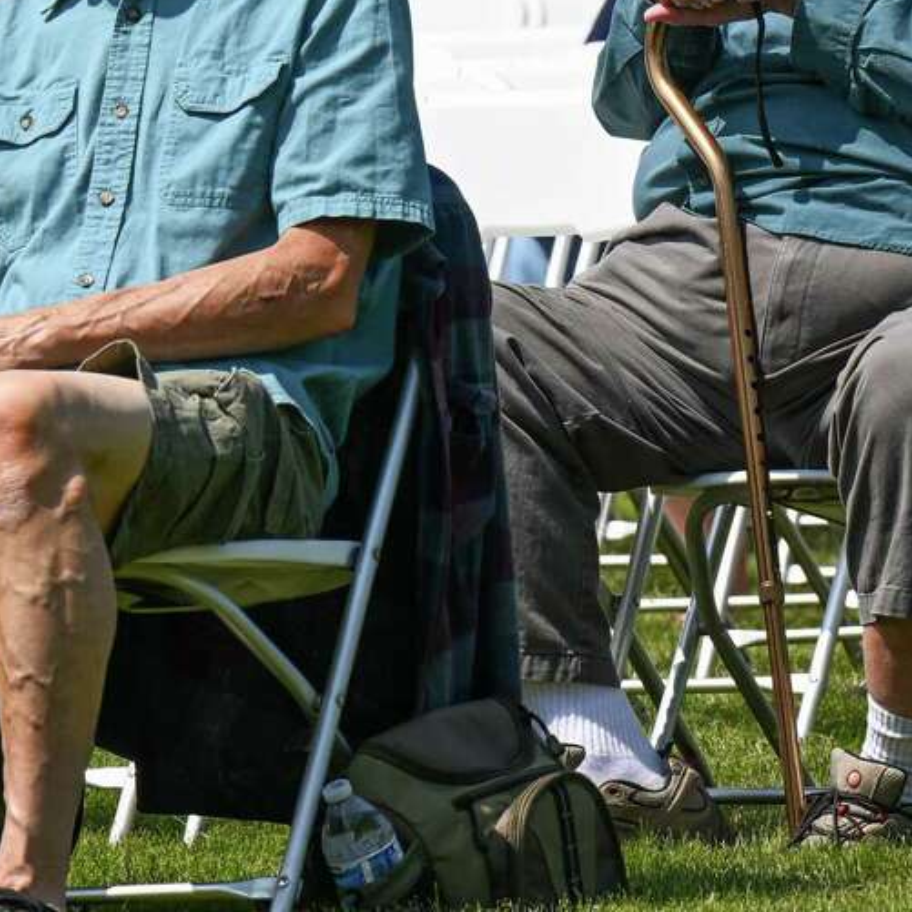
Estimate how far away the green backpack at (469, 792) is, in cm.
933.6
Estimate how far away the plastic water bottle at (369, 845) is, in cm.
932.0
